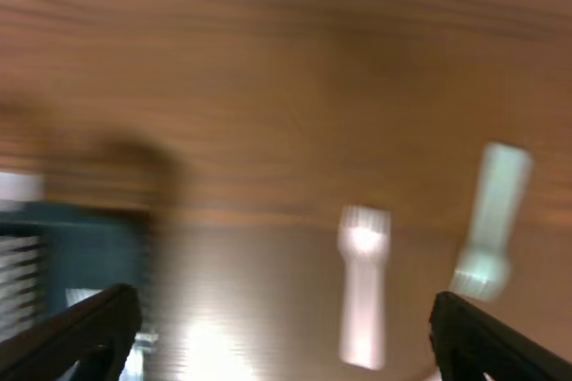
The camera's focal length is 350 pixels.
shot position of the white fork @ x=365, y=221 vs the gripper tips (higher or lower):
Higher
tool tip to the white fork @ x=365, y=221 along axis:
23.0 cm
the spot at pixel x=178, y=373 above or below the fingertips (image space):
Below
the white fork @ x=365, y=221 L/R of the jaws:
Right
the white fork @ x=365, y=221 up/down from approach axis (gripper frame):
Down: 10.2 cm
